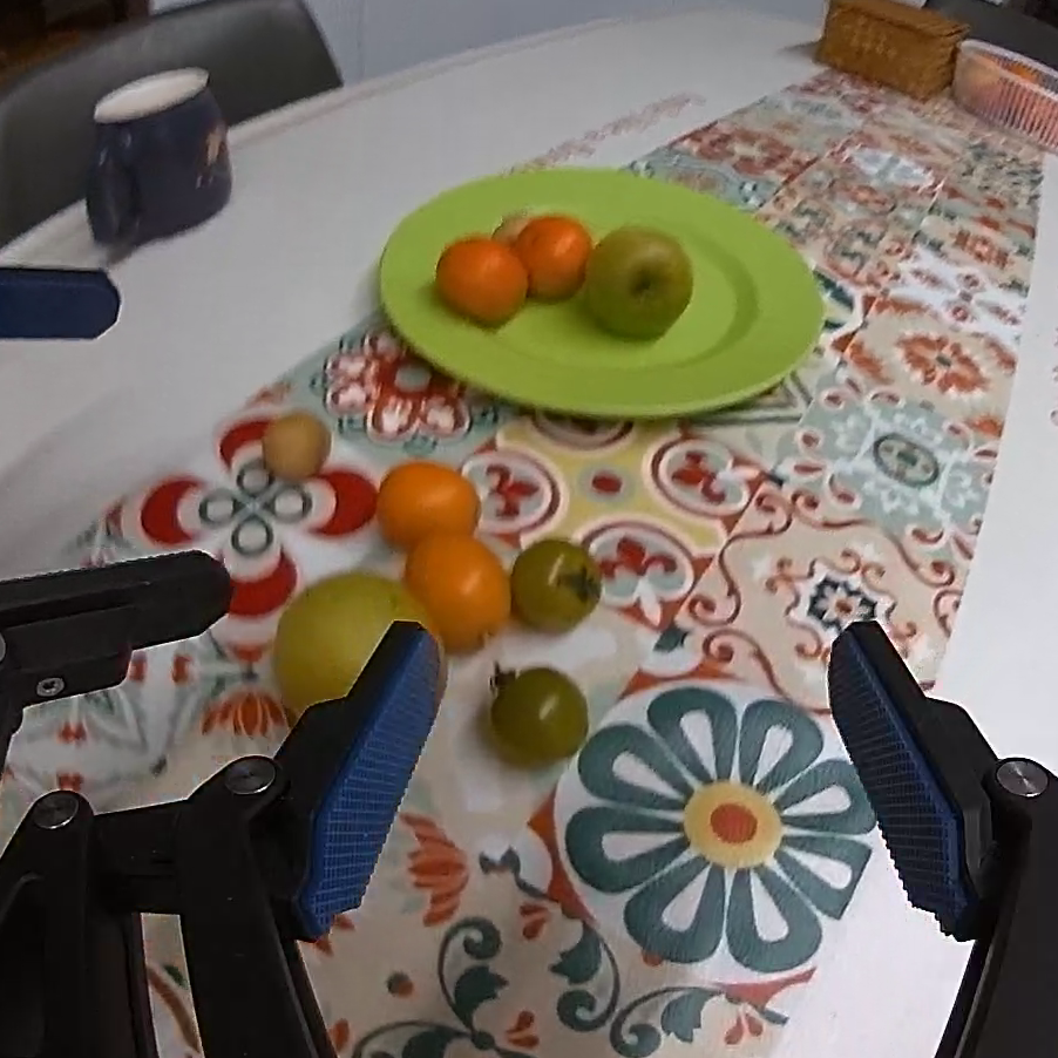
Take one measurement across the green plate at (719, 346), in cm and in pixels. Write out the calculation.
Physical size ≈ 21.7 cm
Edges: (376, 279), (824, 307)
Size in pixels = √((824 - 376)² + (307 - 279)²) = 449 px
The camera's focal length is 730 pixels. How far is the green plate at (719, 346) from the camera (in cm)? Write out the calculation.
Depth = focal length · physical size / size in pixels = 730 · 21.7 / 449 = 35.3 cm
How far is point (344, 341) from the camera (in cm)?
31.6
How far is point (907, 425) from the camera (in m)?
0.327
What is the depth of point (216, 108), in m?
0.356
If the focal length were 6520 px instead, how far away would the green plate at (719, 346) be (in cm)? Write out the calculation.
Depth = focal length · physical size / size in pixels = 6520 · 21.7 / 449 = 315.1 cm
